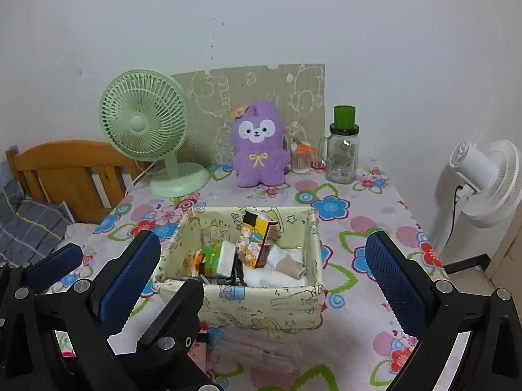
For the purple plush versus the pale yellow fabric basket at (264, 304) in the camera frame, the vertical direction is up.
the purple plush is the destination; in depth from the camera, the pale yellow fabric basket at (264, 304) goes farther
